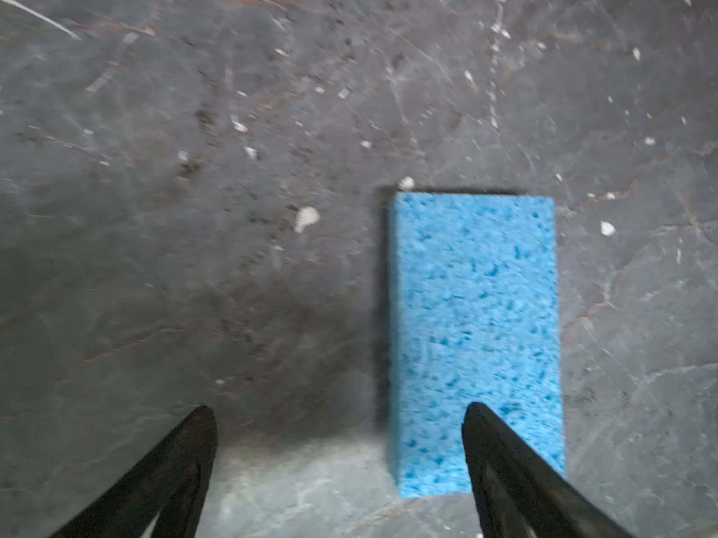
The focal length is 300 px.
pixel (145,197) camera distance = 12.8 cm
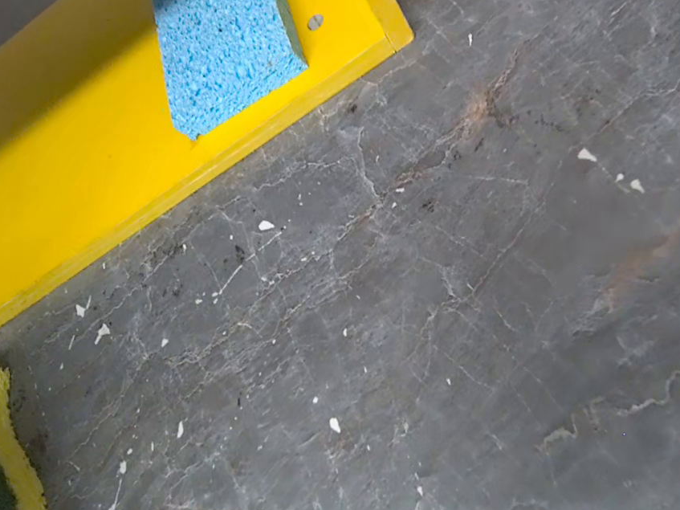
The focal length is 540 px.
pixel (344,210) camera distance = 26.9 cm
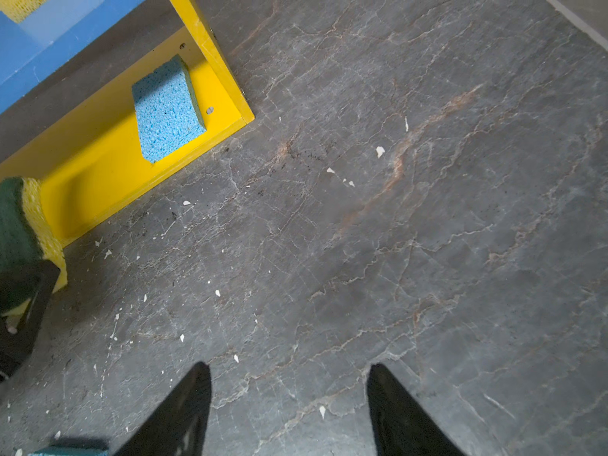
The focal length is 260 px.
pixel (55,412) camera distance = 24.4 cm
